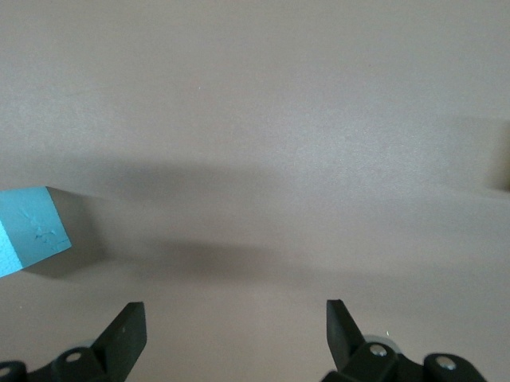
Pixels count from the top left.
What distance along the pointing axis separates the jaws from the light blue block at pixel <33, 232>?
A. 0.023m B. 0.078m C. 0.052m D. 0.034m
B
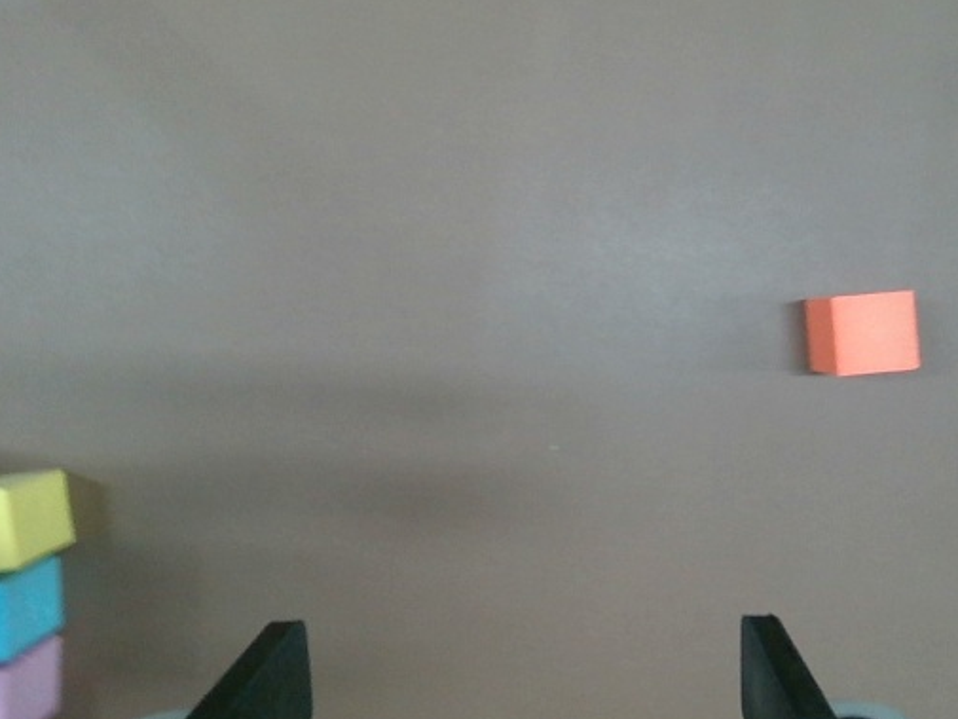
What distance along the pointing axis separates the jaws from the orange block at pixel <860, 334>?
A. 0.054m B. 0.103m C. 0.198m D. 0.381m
D
